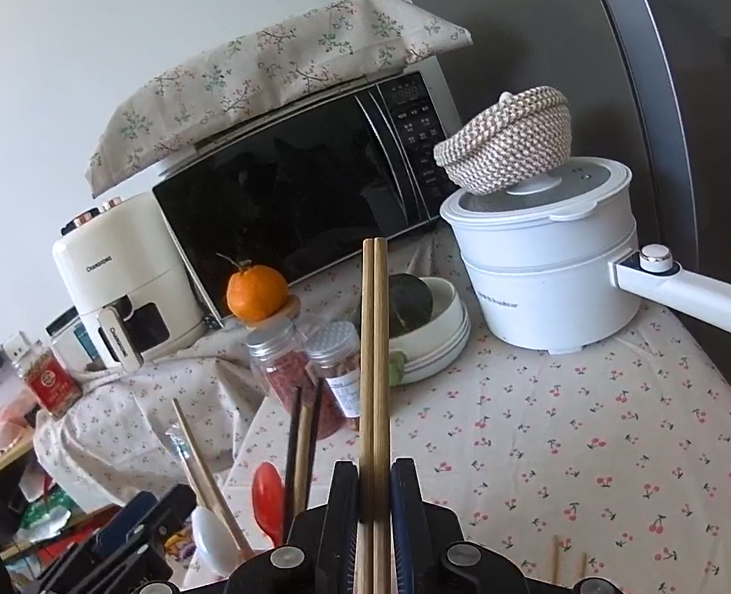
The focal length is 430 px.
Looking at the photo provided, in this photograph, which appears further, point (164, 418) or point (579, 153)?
point (164, 418)

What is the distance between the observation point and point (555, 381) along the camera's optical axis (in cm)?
43.0

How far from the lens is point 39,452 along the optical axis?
63.9 centimetres

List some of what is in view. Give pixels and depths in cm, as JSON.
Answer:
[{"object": "cherry-print cloth-covered counter", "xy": [619, 467], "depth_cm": 30.2}, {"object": "microwave", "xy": [297, 187], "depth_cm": 62.9}]

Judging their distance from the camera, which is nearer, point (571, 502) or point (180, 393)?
point (571, 502)

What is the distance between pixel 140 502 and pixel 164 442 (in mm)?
507

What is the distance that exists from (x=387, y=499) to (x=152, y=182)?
24.52 inches

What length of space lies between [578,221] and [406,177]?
12.91 inches

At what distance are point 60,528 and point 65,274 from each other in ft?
1.900

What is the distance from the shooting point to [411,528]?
0.265ft

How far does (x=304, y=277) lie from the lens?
2.222 feet

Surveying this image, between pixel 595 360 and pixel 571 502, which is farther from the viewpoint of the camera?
pixel 595 360

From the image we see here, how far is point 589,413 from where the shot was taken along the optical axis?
371 millimetres

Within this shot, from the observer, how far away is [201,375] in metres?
0.670

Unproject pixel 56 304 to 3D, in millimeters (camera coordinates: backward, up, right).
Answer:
(-874, 13, -766)

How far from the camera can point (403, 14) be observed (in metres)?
0.546

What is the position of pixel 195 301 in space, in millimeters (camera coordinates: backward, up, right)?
(-749, -1, -310)

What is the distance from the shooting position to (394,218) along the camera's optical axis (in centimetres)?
68.0
